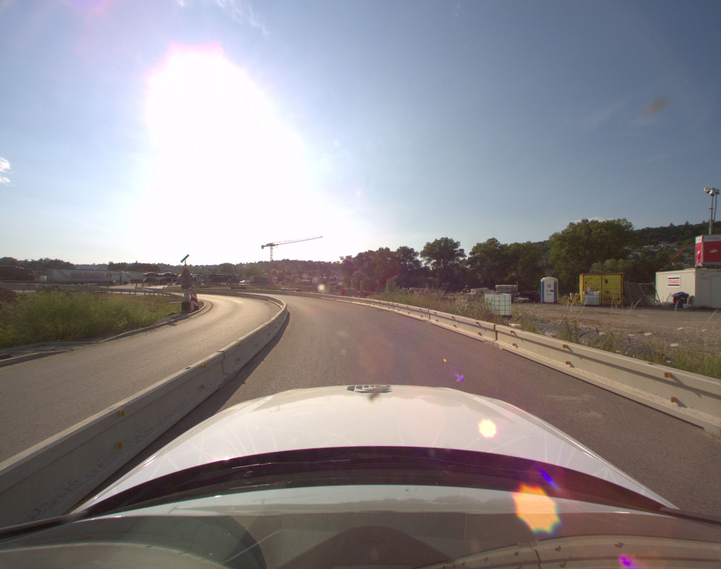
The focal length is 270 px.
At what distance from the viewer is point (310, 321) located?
11.6m

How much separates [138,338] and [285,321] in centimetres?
492

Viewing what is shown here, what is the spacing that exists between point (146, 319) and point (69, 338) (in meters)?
2.18

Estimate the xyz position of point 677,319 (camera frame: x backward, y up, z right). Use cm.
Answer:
(-1288, -175, 1488)

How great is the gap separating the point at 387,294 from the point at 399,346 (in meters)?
11.3

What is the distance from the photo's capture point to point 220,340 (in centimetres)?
794

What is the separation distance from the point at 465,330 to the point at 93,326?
1213 centimetres

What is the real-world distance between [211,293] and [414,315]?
40.2 meters

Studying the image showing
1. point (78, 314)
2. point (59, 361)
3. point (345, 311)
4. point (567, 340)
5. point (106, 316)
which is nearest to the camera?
point (567, 340)

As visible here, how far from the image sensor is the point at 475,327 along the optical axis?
7.23 meters

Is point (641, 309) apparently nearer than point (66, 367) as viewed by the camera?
No

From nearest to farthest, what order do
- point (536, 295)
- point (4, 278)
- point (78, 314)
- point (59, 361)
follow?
point (59, 361) < point (78, 314) < point (536, 295) < point (4, 278)

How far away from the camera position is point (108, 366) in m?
5.59

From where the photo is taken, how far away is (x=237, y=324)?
11.3 metres

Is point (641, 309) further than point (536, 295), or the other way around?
point (536, 295)

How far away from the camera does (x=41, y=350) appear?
7754mm

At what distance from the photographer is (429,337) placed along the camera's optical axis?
7.44 m

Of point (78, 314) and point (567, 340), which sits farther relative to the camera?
point (78, 314)

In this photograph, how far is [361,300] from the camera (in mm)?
19986

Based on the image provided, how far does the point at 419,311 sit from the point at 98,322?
462 inches

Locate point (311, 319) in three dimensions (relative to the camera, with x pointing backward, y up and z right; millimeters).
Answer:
(-12182, -1647, -2436)

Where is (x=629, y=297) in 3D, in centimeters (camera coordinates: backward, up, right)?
(-2055, -114, 2009)

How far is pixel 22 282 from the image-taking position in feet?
196
